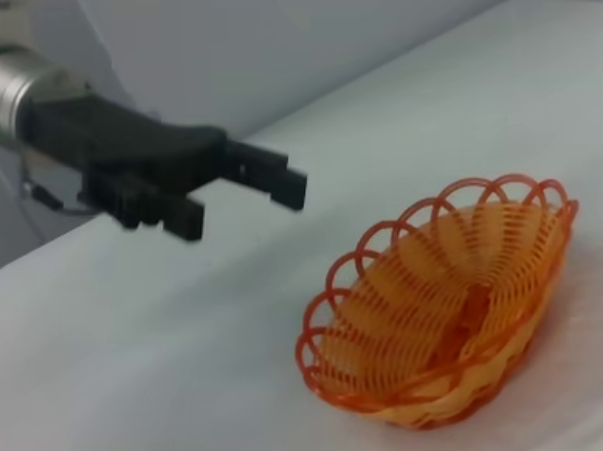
**Question:** the depth at pixel column 496, row 344? Give it in meters. Roughly is fine. Leave out the unit.
**Answer:** 0.40

**Question:** Depth reading at pixel column 92, row 405? Give it in meters. Roughly is fine. Leave out the unit.
**Answer:** 0.62

**Question:** What's the difference between how far pixel column 417, row 165 is and how far pixel column 50, row 141 is from the camera? Give it in meters. Roughly is fine. Leave out the unit.
**Answer:** 0.24

**Question:** What's the camera's distance to pixel column 76, row 149? Give it in meters. Roughly is fine. Leave out the unit.
**Answer:** 0.48

**Question:** How far away does pixel column 470, row 211 sit from the point where this was shot? Give it in meters. Roughly is fine. Leave out the unit.
**Answer:** 0.53

**Question:** How far away does pixel column 24, row 45 sit from the point where this was shot? Give it in meters. Roughly is fine. Leave out the unit.
**Answer:** 0.55

**Question:** What's the 3D distance pixel column 496, row 344 to pixel column 92, row 405? Give it in meters. Roughly is fine. Leave out the unit.
**Answer:** 0.31

